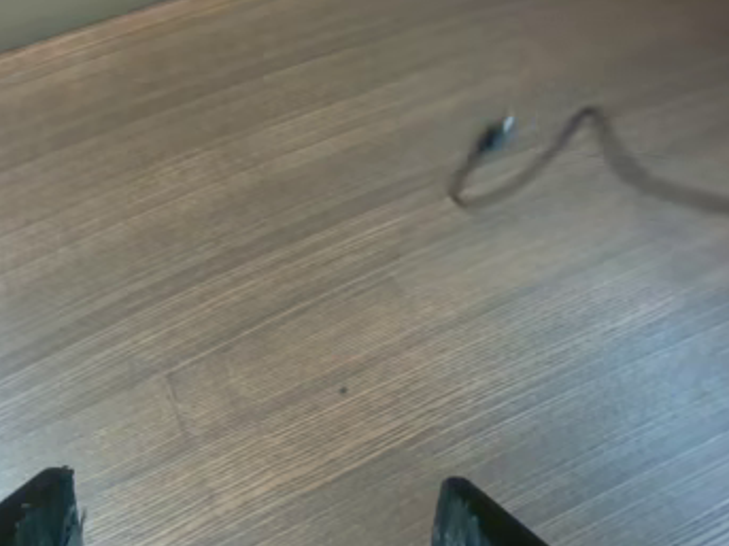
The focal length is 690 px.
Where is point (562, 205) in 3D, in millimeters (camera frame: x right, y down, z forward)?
(144, -51, 536)

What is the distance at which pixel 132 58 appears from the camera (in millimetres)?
513

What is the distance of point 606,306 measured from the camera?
0.513 m

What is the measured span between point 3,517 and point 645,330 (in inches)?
19.63

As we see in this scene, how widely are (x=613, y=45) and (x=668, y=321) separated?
239 millimetres

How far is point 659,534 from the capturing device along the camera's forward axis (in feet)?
1.518

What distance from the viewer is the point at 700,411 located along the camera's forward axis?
1.635 ft

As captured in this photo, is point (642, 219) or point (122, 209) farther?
point (642, 219)

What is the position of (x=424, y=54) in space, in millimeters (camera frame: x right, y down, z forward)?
(46, -177, 564)

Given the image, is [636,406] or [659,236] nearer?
[636,406]

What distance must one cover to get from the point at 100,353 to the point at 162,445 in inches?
2.84

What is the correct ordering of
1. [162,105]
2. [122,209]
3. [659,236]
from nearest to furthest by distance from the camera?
[122,209] < [162,105] < [659,236]

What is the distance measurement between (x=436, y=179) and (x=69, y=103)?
0.922ft

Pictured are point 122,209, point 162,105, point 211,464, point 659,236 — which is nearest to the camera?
point 211,464

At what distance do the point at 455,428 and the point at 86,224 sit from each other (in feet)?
0.934

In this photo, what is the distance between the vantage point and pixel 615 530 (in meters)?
0.458

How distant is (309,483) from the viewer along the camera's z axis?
0.429m

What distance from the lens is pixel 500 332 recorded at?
490 millimetres

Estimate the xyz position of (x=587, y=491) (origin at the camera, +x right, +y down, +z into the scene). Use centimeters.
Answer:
(13.9, 13.9, 46.3)

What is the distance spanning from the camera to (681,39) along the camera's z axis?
618mm

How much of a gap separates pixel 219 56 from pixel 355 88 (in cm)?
10.9

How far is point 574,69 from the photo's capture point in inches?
23.08
